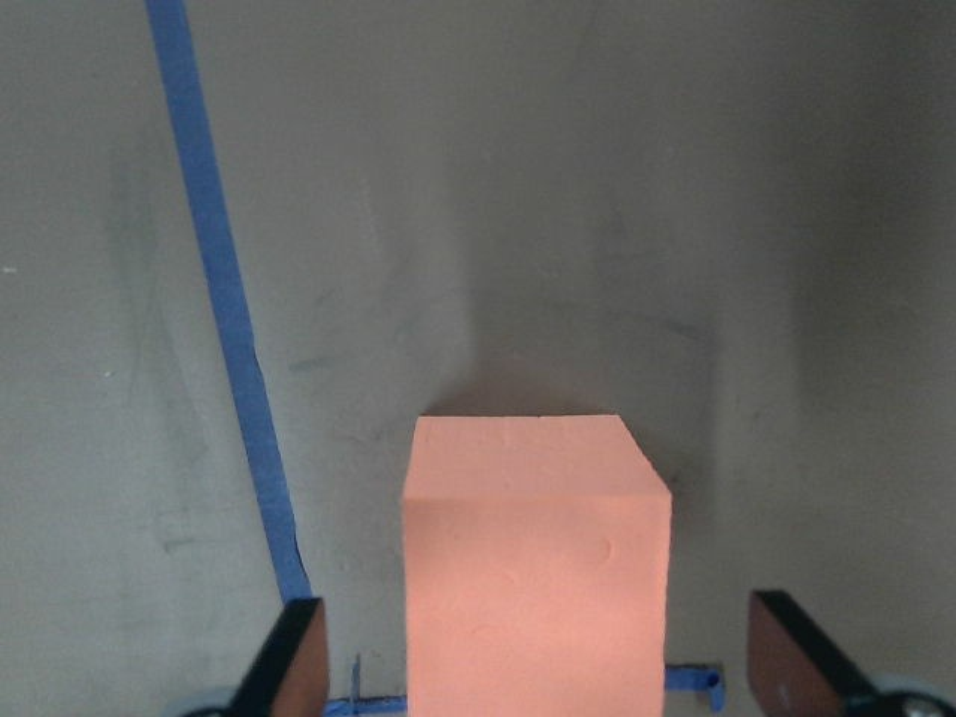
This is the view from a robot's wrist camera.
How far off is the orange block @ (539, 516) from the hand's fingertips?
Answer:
24 millimetres
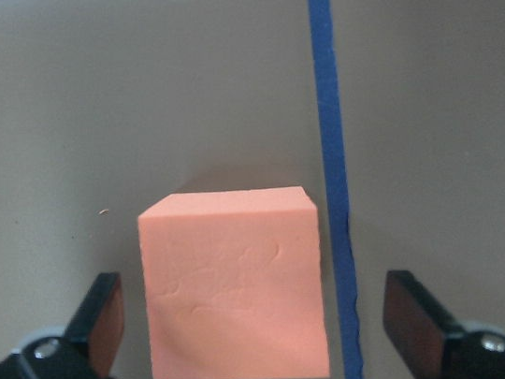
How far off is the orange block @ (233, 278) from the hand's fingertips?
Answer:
14 millimetres
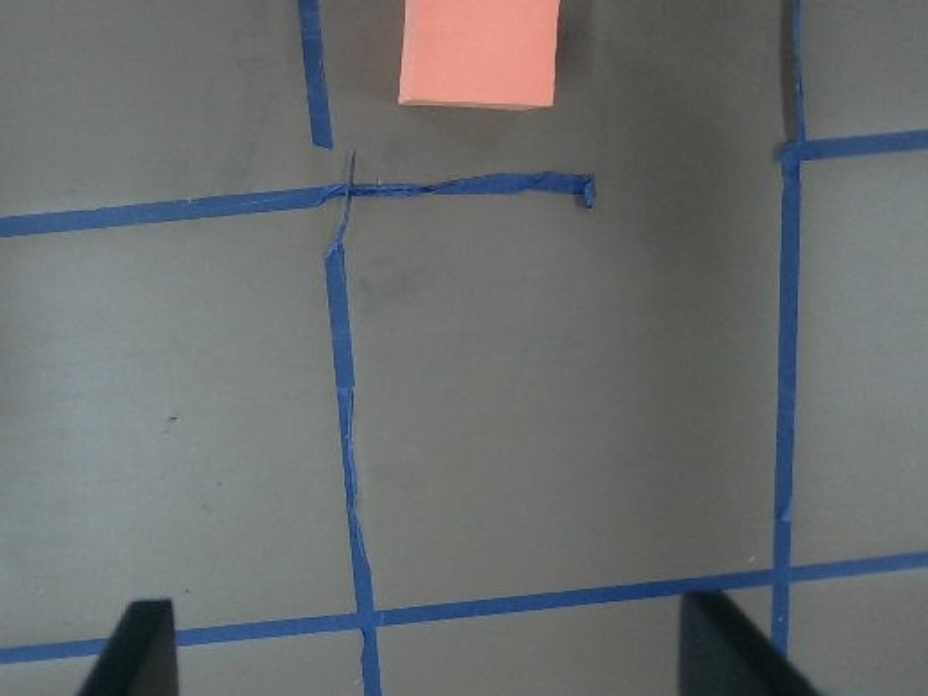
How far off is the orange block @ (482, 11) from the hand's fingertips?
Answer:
262 millimetres
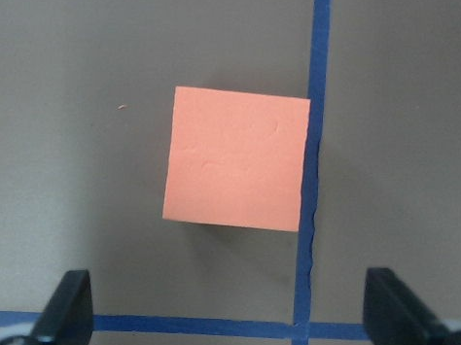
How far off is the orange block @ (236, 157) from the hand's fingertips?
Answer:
63 millimetres
